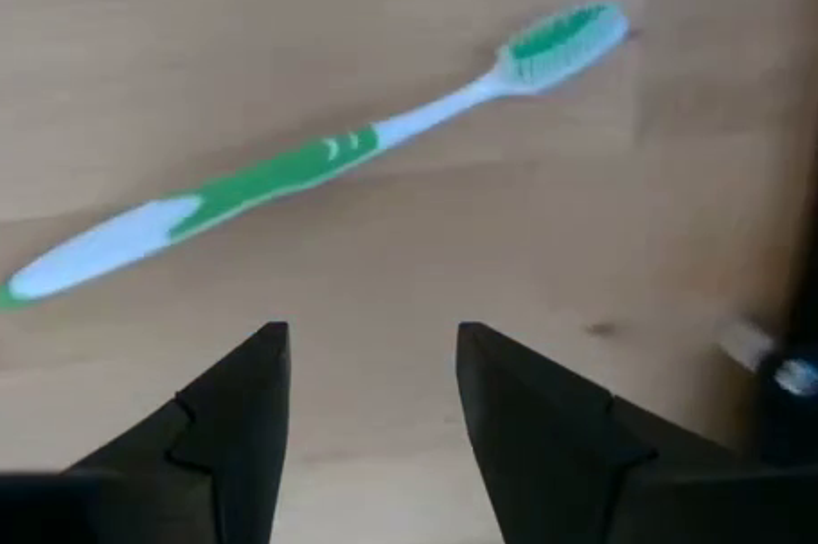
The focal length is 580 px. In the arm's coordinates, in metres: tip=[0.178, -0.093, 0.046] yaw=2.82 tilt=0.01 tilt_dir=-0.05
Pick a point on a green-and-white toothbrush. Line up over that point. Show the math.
Green-and-white toothbrush: pixel (311, 160)
Going straight down, the gripper lands at: (365, 235)
Offset right in the image ≈ -0.015 m
Offset up in the image ≈ 0.022 m
Image right, in the arm's axes = (cos(yaw), sin(yaw)) = (cos(2.82), sin(2.82)) = (-0.949, 0.316)
Image up, in the arm's axes = (-sin(yaw), cos(yaw)) = (-0.316, -0.949)
Move = offset right × image right + offset up × image up = -0.015 × (-0.949, 0.316) + 0.022 × (-0.316, -0.949) = (0.007, -0.026) m
Target = tip + move = (0.178, -0.093) + (0.007, -0.026) = (0.185, -0.119) m
Distance to move = √(0.007² + (-0.026)²) = 0.027 m
Lined up before the move (within 0.02 m)? 0.027 ≥ 0.02, so no
